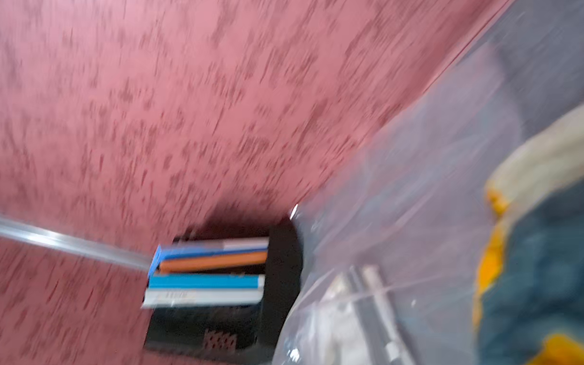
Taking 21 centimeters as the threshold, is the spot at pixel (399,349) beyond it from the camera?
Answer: yes
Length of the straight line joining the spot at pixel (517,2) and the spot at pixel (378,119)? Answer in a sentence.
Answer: That's roughly 23.5 centimeters.
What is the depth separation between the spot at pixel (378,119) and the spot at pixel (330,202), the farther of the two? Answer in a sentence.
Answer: It's 9.9 centimeters farther away.
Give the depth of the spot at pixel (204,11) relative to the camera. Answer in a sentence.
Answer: I'd say 47.3 centimeters.
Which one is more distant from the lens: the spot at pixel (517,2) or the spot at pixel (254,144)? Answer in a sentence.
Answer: It's the spot at pixel (254,144).
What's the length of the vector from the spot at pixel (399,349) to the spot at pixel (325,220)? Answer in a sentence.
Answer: They're about 32.1 centimeters apart.
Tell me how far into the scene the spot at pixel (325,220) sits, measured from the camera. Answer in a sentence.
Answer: The depth is 69.0 centimeters.
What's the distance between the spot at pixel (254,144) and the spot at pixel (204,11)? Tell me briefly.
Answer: Approximately 23.6 centimeters.
